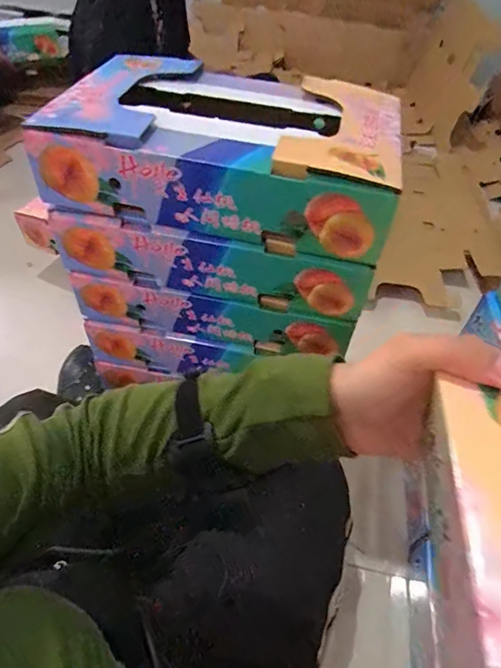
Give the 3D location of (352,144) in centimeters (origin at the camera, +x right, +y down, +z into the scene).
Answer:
(11.0, -20.5, 47.6)

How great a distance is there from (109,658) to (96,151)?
17.41 inches

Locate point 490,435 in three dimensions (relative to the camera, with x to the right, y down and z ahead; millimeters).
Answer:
(111, 47, 205)

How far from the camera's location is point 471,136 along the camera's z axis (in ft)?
5.642

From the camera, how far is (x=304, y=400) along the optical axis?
28.2cm

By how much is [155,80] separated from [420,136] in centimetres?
153.5

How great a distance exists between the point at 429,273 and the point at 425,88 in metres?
1.183

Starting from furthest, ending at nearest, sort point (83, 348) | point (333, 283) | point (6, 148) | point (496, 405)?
1. point (6, 148)
2. point (83, 348)
3. point (333, 283)
4. point (496, 405)

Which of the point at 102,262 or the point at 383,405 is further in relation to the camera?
the point at 102,262

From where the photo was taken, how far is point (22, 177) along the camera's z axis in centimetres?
129.9

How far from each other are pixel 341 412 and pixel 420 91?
212.9cm

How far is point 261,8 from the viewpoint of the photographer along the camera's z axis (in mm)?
2026

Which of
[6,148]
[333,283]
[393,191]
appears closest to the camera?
[393,191]

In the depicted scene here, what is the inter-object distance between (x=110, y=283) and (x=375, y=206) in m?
0.370

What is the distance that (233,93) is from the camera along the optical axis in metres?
0.581

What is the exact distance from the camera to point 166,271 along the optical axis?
22.60 inches

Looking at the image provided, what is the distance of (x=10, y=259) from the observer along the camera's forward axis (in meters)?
1.313

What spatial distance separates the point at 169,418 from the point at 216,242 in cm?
26.1

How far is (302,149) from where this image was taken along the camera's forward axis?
45.3 cm

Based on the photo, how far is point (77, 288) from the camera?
0.641 m

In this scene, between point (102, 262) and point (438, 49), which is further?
point (438, 49)

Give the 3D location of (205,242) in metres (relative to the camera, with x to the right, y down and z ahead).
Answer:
(-0.054, -0.109, 0.526)
